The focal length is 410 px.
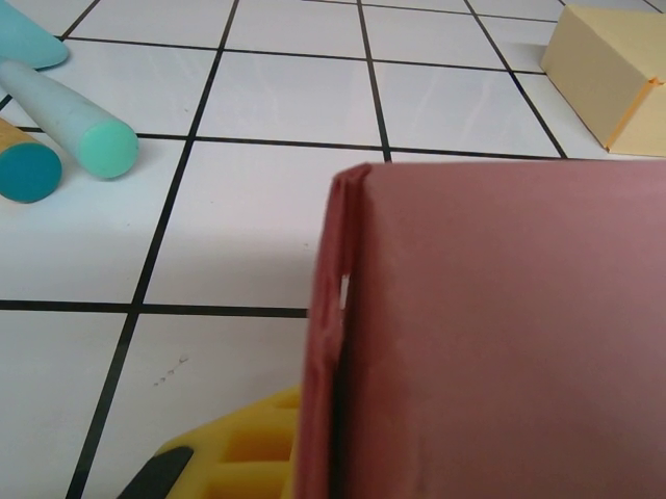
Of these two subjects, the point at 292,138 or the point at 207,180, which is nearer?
the point at 207,180

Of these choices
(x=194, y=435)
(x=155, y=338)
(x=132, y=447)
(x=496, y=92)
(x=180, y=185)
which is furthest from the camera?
(x=496, y=92)

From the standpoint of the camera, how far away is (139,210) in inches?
6.77

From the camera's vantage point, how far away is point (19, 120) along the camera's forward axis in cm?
20.3

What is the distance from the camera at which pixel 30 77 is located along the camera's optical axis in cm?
19.8

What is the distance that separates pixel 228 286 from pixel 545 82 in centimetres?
25.9

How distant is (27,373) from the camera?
12.5 cm

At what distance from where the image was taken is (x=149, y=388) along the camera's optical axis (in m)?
0.125

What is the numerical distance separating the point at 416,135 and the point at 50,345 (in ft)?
0.626

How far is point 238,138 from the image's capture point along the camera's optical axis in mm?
209

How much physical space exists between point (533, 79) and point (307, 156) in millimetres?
184

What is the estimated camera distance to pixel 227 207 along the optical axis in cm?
17.7

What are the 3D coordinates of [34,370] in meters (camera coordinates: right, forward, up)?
(-0.091, 0.126, -0.037)

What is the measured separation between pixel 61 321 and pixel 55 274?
21 millimetres

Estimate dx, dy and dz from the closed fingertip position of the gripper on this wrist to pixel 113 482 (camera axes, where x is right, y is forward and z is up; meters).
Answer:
(-0.059, 0.015, -0.027)

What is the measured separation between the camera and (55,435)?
0.376ft

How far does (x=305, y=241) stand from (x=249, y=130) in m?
0.082

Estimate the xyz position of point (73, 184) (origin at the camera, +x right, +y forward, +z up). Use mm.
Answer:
(-113, 178, 29)

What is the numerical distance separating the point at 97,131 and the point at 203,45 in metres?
0.142

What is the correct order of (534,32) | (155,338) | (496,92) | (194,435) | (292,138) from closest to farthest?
1. (194,435)
2. (155,338)
3. (292,138)
4. (496,92)
5. (534,32)

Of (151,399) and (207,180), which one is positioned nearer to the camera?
(151,399)

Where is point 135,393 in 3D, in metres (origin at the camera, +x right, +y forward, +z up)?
(-0.059, 0.124, -0.043)

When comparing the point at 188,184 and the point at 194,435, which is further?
the point at 188,184

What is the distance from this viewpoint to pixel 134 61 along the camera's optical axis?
251 millimetres

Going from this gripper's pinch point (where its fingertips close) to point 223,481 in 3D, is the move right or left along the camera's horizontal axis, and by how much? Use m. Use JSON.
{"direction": "left", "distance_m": 0.016}

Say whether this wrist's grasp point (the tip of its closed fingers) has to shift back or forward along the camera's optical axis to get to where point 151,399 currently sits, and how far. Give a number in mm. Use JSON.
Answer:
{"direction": "forward", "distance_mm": 29}

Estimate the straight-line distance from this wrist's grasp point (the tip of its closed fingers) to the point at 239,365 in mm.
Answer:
50
